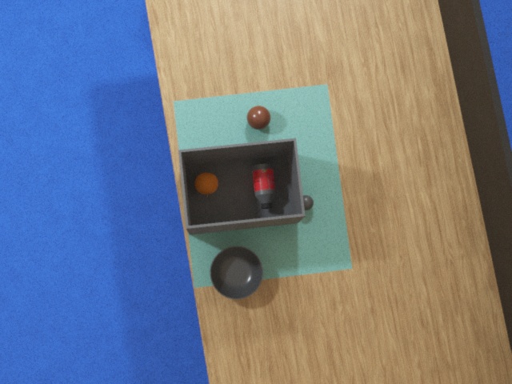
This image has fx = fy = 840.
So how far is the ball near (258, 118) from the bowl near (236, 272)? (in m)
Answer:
0.43 m.
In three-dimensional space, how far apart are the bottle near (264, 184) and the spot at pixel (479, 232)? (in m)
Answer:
0.62 m.
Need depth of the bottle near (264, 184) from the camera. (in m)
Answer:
2.28 m.
